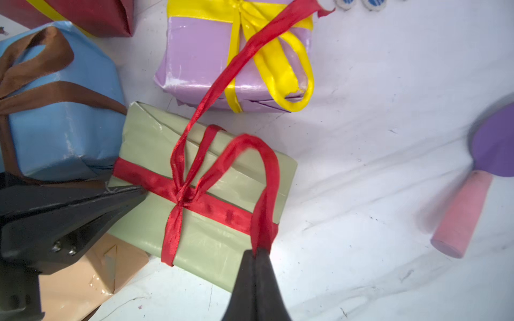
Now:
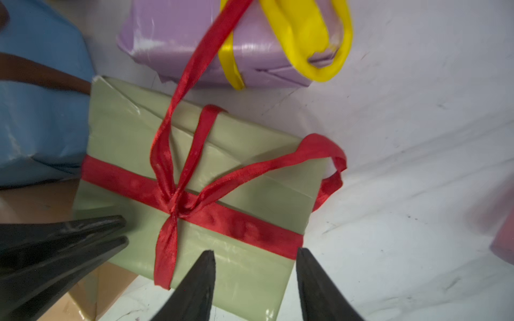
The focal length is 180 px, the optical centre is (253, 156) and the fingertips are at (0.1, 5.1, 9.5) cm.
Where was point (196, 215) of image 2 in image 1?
[197, 205]
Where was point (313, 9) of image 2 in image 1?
[287, 66]
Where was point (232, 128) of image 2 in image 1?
[227, 142]
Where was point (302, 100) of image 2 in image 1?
[286, 122]
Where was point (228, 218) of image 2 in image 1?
[222, 209]
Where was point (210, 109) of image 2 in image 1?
[213, 128]
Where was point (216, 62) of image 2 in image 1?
[222, 95]
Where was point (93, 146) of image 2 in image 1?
[124, 151]
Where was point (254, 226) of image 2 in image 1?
[241, 216]
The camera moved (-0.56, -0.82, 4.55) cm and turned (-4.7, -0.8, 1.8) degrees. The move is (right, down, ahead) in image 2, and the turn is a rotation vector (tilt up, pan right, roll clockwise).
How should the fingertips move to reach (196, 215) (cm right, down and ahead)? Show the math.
In image 1: (197, 205)
Lens distortion: small
Corrected for the turn = (197, 205) rotated by (4.7, 0.8, -1.8) degrees = (202, 191)
Parallax in y = 191 − 215 = -24 px
Pixels from centre = 191 − 156 = 35 px
Depth = (focal length × move down − pixels from centre × move ahead) / parallax = (180 × (-0.82) − 35 × 4.55) / (-24) = (-147.6 − 159.25) / (-24) = -306.85 / (-24) = 12.8 cm
Right of the camera ≈ -4.1 cm
Down from the camera ≈ 3.9 cm
Offset = (right, down, depth) − fingertips = (-4.1, 3.9, 12.8) − (0.1, 5.1, 9.5) = (-4.2, -1.2, 3.3) cm
Between the fingers? no
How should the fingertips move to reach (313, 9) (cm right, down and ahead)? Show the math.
In image 1: (287, 66)
Lens distortion: small
Corrected for the turn = (287, 66) rotated by (4.7, 0.8, -1.8) degrees = (288, 45)
Parallax in y = 45 − 9 = 36 px
Pixels from centre = 45 − 156 = -111 px
Depth = (focal length × move down − pixels from centre × move ahead) / parallax = (180 × (-0.82) − (-111) × 4.55) / 36 = (-147.6 − (-505.05)) / 36 = 357.45 / 36 = 9.9 cm
Right of the camera ≈ 3.3 cm
Down from the camera ≈ -7.6 cm
Offset = (right, down, depth) − fingertips = (3.3, -7.6, 9.9) − (0.1, 5.1, 9.5) = (3.2, -12.7, 0.4) cm
Between the fingers? no
